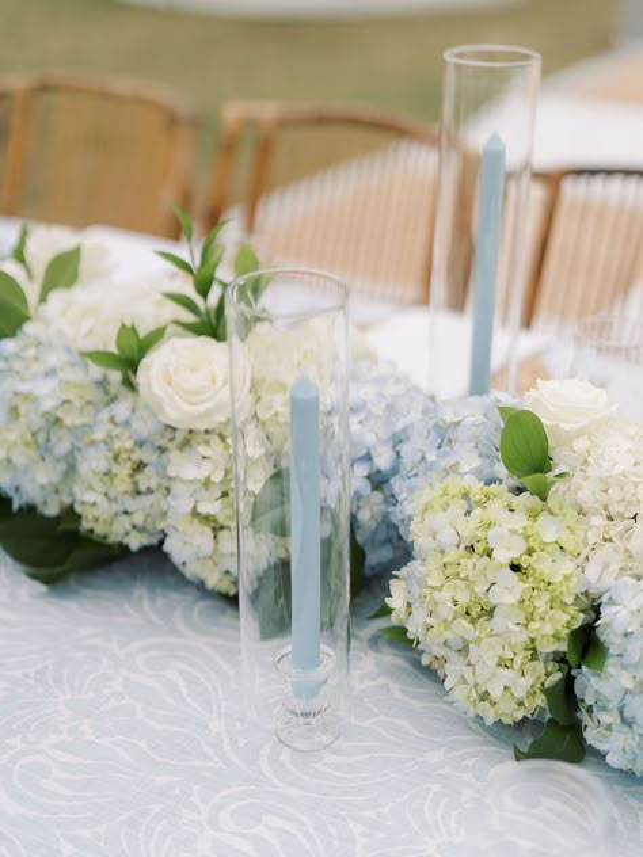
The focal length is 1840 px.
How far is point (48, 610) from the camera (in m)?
1.40
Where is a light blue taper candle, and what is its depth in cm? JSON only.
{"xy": [304, 522], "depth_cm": 117.9}
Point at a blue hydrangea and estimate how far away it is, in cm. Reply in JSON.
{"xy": [410, 453], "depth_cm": 133.2}
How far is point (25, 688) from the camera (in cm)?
130.8
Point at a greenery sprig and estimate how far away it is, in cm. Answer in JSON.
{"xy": [206, 278], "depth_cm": 141.2}
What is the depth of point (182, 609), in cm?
139.7
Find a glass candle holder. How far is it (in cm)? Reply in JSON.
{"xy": [292, 498], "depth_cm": 117.3}
